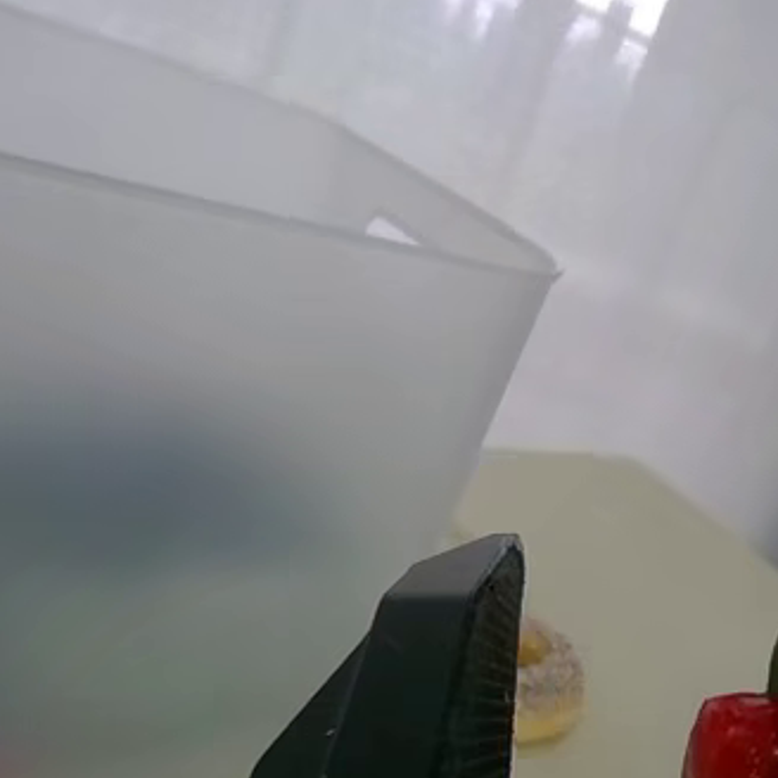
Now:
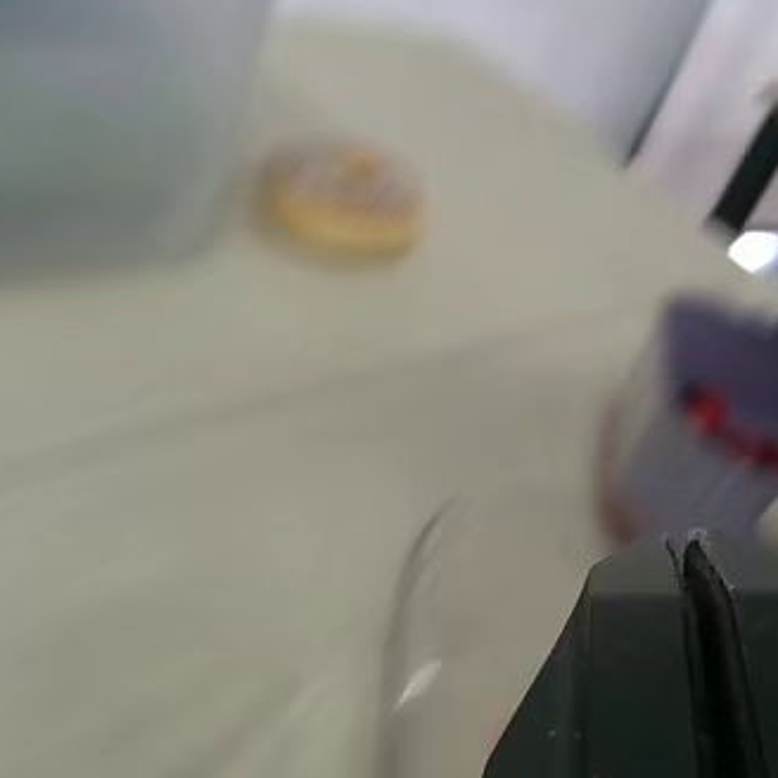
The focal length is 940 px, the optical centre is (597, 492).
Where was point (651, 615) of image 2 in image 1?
on the gripper
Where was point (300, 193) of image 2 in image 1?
hidden
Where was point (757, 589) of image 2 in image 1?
on the gripper
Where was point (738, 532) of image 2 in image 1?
out of view
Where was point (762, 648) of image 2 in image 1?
on the gripper
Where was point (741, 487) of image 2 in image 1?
out of view
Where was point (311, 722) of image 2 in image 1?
out of view
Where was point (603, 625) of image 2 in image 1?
on the gripper
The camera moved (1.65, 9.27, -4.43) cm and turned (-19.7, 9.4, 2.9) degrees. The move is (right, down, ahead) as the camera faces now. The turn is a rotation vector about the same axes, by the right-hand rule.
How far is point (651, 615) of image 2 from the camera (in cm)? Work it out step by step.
Match in image 1: it moves with the camera, so can't triangulate
Depth ≈ 7.5 cm
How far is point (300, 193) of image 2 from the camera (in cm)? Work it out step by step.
Match in image 1: hidden, so can't triangulate
Depth ≈ 46.6 cm
